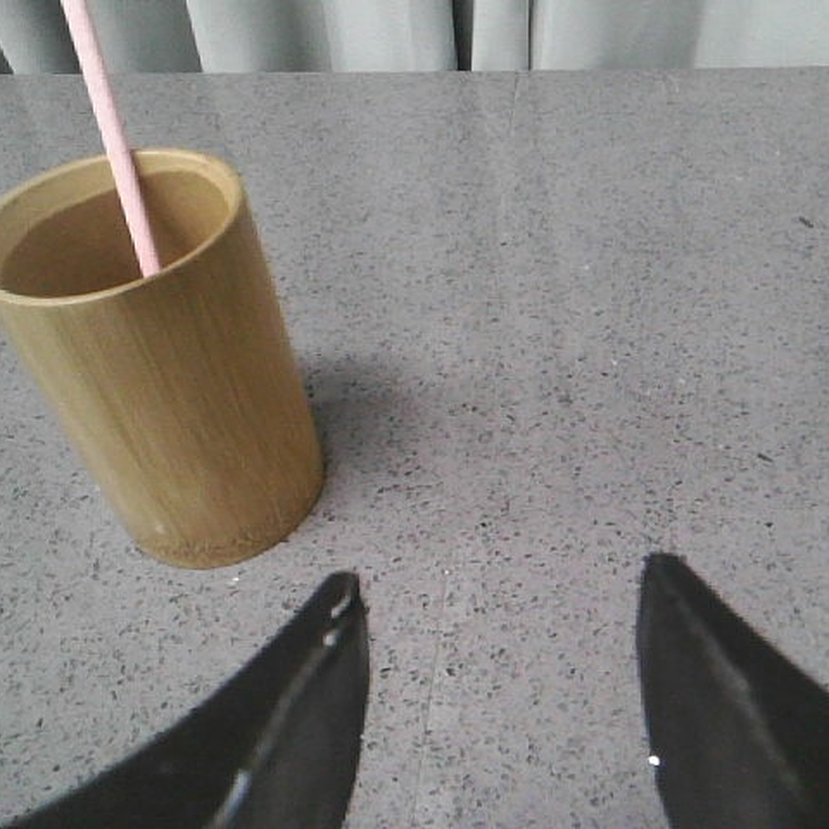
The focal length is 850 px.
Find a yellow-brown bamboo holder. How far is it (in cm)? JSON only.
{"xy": [164, 391], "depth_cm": 25.2}
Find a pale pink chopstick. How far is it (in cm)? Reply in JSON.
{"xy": [106, 128], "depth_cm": 26.7}
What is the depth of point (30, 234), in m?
0.271
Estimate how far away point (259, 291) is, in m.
0.267
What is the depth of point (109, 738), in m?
0.274
